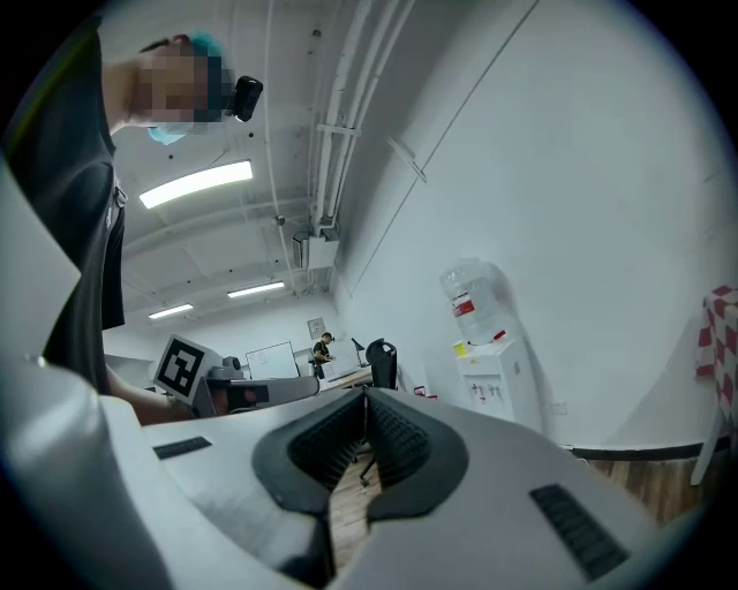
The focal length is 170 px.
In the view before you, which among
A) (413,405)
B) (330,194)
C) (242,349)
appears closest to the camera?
(413,405)

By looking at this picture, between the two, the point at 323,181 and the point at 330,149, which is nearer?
the point at 330,149

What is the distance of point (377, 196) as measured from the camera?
178.3 cm

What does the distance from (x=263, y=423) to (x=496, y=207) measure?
1151 mm

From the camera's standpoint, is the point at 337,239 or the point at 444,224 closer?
the point at 444,224

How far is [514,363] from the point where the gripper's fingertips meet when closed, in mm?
943

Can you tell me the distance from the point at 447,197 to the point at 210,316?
220.47 inches

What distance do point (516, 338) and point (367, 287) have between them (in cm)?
210.5

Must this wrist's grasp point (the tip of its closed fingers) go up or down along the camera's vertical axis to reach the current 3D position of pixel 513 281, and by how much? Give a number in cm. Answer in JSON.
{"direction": "up", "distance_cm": 14.9}

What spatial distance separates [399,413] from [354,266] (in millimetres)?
2947

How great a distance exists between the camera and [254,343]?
3885 mm

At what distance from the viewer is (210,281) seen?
307.1cm

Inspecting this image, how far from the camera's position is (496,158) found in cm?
64.1

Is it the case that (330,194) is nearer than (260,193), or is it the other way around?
(330,194)

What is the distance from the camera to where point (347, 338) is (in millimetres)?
4462

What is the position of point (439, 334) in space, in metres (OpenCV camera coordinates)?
(0.608, 0.304, 1.416)

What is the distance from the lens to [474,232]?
3.024 ft

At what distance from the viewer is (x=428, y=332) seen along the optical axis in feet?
5.09

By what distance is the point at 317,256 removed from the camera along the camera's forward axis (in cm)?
303.4

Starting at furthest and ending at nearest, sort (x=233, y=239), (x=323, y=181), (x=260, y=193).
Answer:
1. (x=233, y=239)
2. (x=260, y=193)
3. (x=323, y=181)

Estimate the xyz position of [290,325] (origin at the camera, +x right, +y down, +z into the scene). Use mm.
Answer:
(-2141, 702, 4409)

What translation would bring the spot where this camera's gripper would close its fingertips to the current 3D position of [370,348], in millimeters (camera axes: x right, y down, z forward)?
(17, 320, 1180)

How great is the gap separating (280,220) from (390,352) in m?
2.00

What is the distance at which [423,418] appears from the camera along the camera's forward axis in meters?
0.07

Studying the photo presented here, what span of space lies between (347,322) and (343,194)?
9.145 ft

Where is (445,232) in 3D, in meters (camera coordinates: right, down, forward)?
(0.540, -0.478, 1.123)

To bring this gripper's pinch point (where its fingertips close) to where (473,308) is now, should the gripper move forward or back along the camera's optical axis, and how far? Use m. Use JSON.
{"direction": "forward", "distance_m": 0.701}
